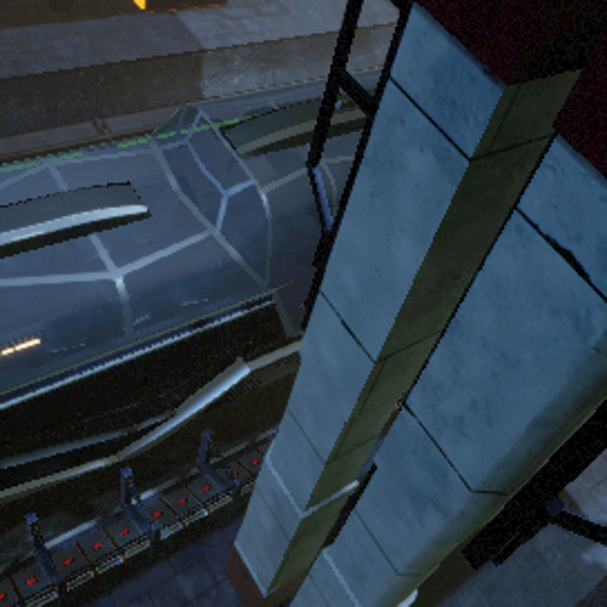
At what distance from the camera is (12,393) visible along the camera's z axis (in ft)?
27.3

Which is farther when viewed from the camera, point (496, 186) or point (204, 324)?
point (204, 324)

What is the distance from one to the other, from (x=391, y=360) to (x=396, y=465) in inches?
32.0

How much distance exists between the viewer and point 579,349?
3531 mm

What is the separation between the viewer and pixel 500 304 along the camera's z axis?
3.92 m

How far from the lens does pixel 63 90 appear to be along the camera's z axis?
17.1 metres

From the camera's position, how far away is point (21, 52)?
667 inches

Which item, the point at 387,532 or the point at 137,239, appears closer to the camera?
the point at 387,532

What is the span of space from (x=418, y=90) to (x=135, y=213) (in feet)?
18.0

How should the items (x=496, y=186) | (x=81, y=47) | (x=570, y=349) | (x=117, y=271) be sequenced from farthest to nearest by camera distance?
(x=81, y=47) > (x=117, y=271) > (x=496, y=186) > (x=570, y=349)

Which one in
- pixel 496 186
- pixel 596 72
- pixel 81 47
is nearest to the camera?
pixel 596 72

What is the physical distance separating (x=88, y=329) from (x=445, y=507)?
539 cm

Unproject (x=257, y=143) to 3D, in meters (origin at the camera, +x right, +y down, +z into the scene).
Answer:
(-0.53, -2.02, 9.00)

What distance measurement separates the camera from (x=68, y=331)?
9236 millimetres

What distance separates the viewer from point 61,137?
16.0 meters

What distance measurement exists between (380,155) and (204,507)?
283 inches

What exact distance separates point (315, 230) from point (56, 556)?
5588 mm

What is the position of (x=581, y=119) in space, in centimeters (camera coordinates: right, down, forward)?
(124, -83, 300)

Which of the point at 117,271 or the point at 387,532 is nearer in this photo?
the point at 387,532

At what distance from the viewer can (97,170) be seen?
16.7 m

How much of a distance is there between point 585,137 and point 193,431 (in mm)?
10918

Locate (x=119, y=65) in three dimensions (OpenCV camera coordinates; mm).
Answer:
(-4298, -5742, 17525)

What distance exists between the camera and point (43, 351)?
9436 mm
